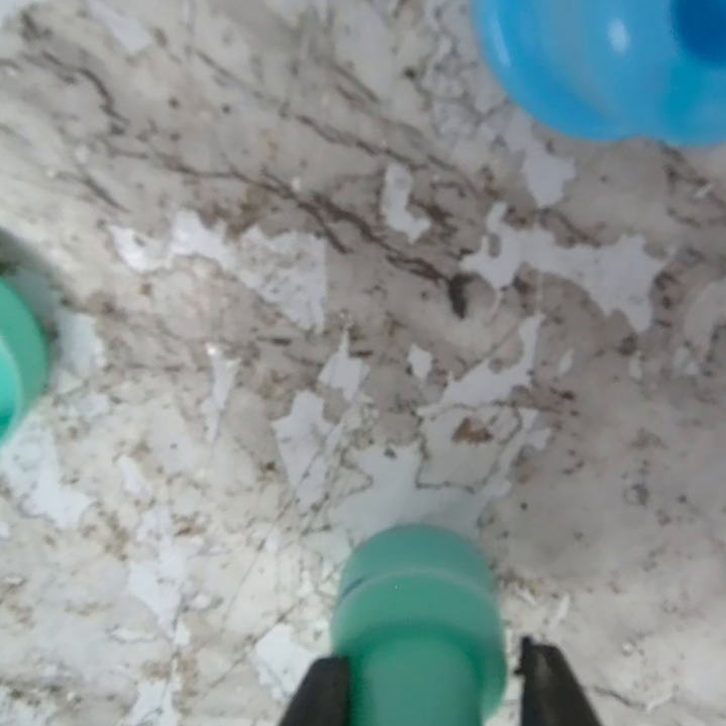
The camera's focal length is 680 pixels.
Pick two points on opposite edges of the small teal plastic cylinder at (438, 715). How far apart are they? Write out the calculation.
Physical size ~ 1.7 cm
Edge pixels: (350, 719), (489, 714)
Apparent size = sqrt((489 - 350)**2 + (719 - 714)**2) = 139 px
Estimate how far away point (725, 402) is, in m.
0.099
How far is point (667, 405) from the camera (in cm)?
9.9
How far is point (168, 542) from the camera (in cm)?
10.6
